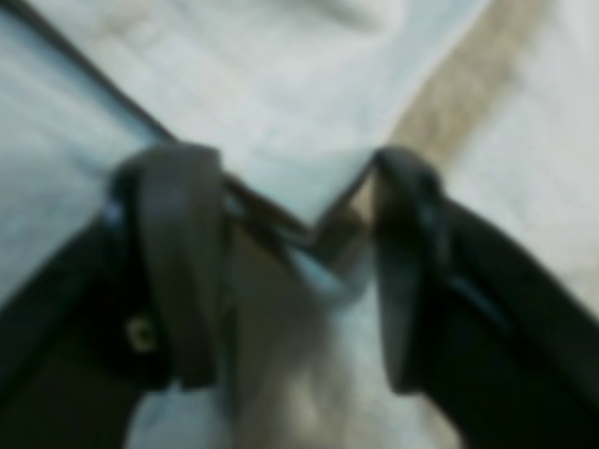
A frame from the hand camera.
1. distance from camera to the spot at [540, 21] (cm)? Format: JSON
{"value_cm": 14.7}
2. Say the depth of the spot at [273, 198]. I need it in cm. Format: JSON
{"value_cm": 11.0}
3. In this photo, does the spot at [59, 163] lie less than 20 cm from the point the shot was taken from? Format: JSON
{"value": true}
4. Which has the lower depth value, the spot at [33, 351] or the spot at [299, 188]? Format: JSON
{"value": "spot at [33, 351]"}
